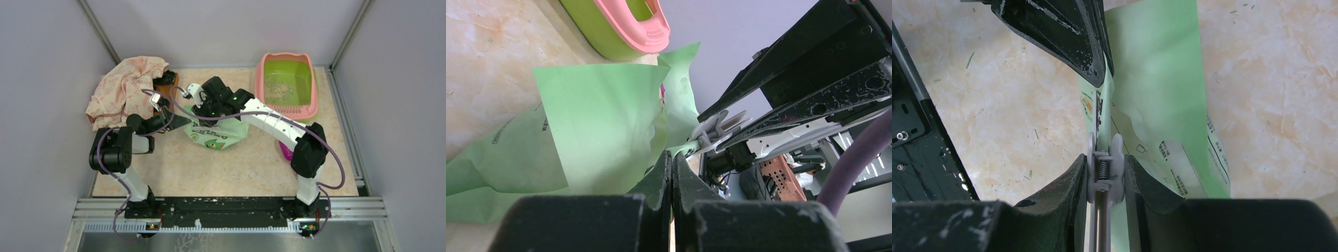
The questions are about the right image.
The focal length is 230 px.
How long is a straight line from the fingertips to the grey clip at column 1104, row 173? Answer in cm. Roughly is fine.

1 centimeter.

